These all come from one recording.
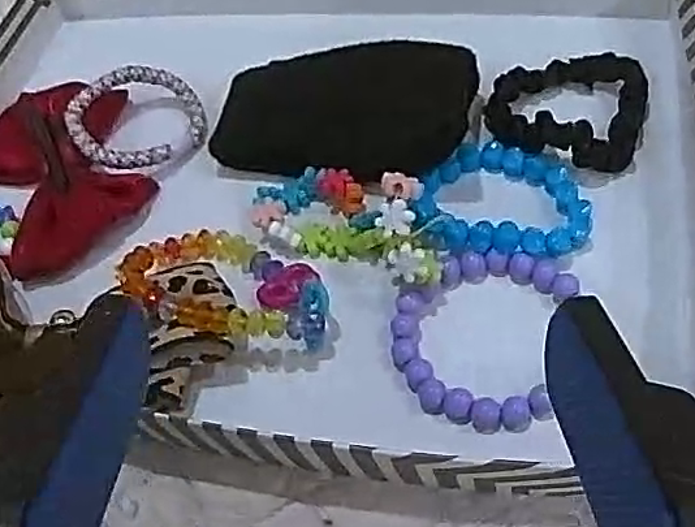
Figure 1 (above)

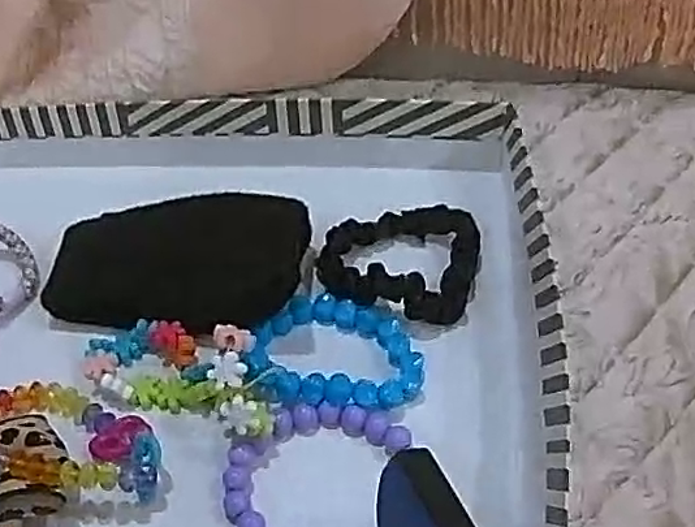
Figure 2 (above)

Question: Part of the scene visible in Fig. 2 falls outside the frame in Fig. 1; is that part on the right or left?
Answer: right

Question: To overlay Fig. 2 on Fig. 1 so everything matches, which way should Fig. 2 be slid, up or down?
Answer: up

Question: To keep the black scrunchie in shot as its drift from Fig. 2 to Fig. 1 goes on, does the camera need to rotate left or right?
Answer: right

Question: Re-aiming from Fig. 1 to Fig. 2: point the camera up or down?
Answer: up

